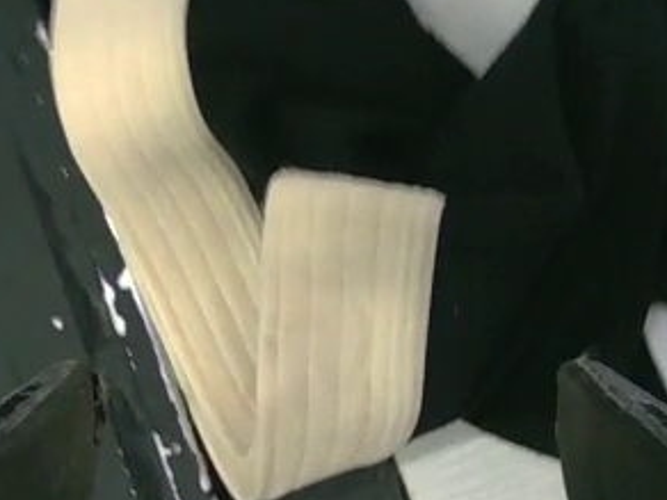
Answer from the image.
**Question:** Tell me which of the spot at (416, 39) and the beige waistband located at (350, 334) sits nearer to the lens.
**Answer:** the beige waistband located at (350, 334)

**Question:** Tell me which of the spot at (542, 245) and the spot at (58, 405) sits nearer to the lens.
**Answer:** the spot at (58, 405)

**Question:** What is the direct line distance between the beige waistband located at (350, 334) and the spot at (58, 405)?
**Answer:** 0.085 m

